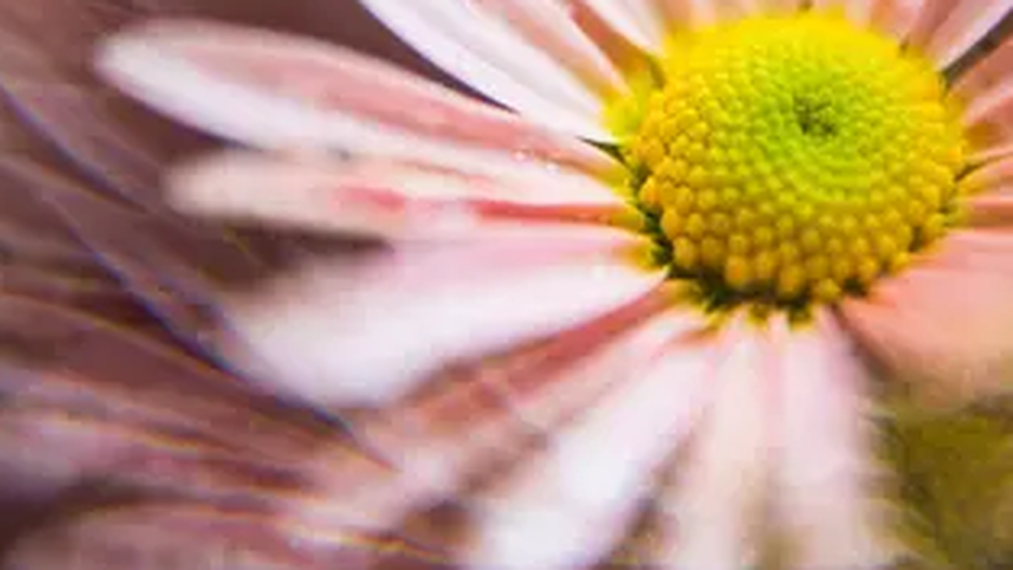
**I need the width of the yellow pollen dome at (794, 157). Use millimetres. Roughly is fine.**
15

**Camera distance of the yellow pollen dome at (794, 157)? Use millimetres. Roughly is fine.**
114

